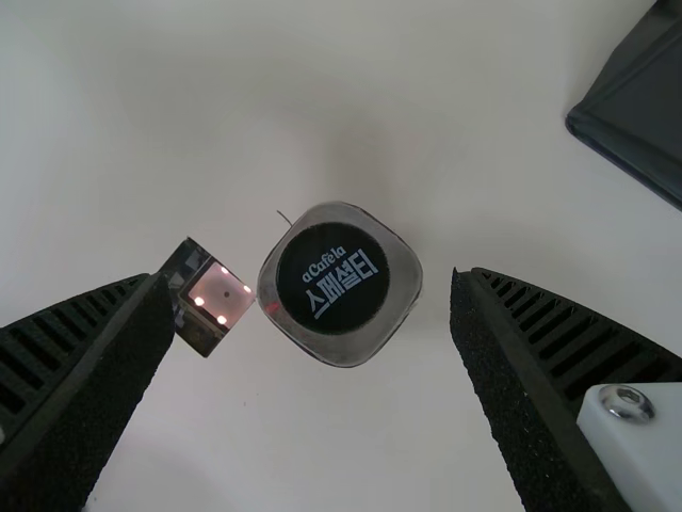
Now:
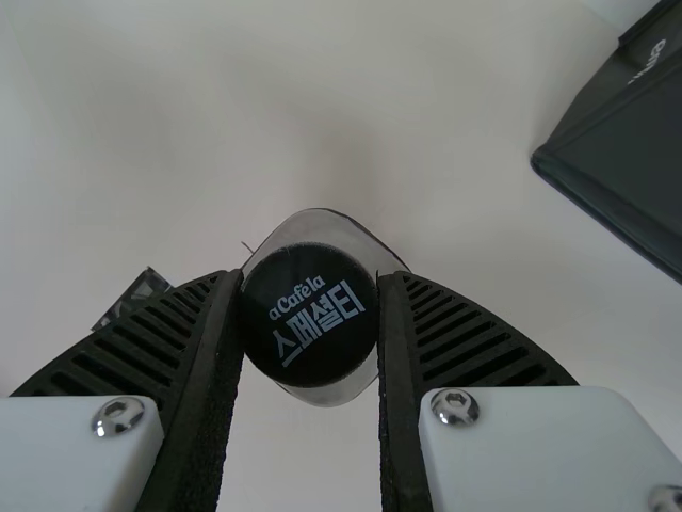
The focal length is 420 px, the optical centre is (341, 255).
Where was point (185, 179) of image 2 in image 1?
[221, 152]
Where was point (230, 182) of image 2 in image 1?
[265, 154]
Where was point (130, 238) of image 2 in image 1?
[170, 210]
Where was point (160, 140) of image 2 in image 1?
[196, 115]
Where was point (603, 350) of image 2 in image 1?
[646, 311]
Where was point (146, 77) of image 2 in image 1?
[181, 55]
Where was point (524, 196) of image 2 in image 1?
[559, 158]
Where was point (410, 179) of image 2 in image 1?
[442, 145]
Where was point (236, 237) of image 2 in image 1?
[271, 206]
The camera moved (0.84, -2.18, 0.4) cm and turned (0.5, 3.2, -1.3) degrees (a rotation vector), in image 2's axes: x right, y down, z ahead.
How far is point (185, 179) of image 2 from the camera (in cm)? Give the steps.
Match in image 1: (221, 152)
Lens distortion: small
Corrected for the turn = (221, 152) rotated by (-0.5, -3.2, 1.3) degrees = (198, 151)
Disparity in y = 151 - 179 = -28 px
Pixels from centre = 151 - 255 = -104 px
Depth = (focal length · move down - pixels from centre · move ahead) / disparity = (420 · (-2.18) - (-104) · 0.4) / (-28) = (-915.6 - (-41.6)) / (-28) = -874 / (-28) = 31.2 cm
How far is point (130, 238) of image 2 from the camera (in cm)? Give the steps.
Match in image 1: (170, 210)
Lens distortion: small
Corrected for the turn = (170, 210) rotated by (-0.5, -3.2, 1.3) degrees = (143, 208)
Disparity in y = 208 - 238 = -30 px
Pixels from centre = 208 - 255 = -47 px
Depth = (focal length · move down - pixels from centre · move ahead) / disparity = (420 · (-2.18) - (-47) · 0.4) / (-30) = (-915.6 - (-18.8)) / (-30) = -896.8 / (-30) = 29.9 cm
